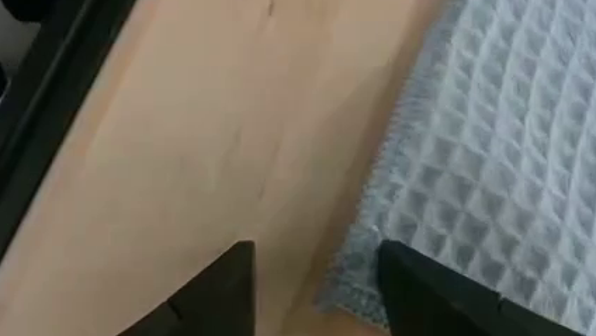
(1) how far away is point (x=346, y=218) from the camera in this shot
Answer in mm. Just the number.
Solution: 108
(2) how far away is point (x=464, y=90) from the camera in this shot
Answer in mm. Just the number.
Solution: 114
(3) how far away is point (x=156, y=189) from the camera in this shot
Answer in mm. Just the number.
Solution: 109
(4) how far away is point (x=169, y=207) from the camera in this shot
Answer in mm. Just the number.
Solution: 108
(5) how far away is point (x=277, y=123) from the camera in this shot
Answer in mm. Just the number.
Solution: 113
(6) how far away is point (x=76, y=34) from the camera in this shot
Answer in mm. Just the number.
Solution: 116
